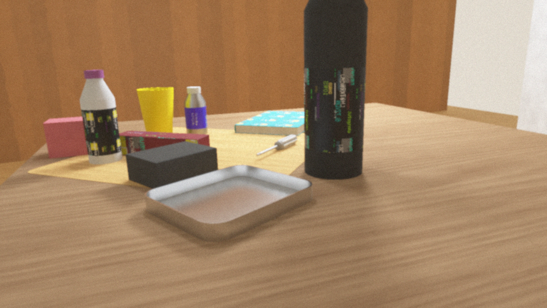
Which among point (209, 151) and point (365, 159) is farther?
point (365, 159)

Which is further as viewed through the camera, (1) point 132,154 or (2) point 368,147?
(2) point 368,147

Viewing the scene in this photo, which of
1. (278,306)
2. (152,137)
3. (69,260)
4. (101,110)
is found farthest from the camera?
(152,137)

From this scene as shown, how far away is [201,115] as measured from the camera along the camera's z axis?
0.862 metres

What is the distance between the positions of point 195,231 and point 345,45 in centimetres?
30.2

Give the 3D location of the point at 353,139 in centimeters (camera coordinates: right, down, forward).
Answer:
(11.2, -2.1, 53.3)

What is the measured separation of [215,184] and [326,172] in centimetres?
15.7

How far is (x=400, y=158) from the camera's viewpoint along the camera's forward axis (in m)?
0.642

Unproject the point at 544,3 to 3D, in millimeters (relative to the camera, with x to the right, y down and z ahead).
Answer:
(1062, -588, 1494)

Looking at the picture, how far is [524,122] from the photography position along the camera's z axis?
1626 mm

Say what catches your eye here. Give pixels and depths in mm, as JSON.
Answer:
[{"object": "bottle", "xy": [99, 120], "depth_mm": 634}, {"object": "tray", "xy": [228, 201], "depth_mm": 463}, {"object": "book", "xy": [273, 124], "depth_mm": 874}]

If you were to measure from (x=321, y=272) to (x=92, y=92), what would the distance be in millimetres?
501

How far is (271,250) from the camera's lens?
352mm

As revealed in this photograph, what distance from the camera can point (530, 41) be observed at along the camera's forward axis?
157.5cm

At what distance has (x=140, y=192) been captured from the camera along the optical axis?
511 millimetres

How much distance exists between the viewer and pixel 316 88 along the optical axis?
1.711 ft

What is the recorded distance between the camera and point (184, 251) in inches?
13.91

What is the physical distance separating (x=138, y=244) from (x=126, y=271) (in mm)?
47
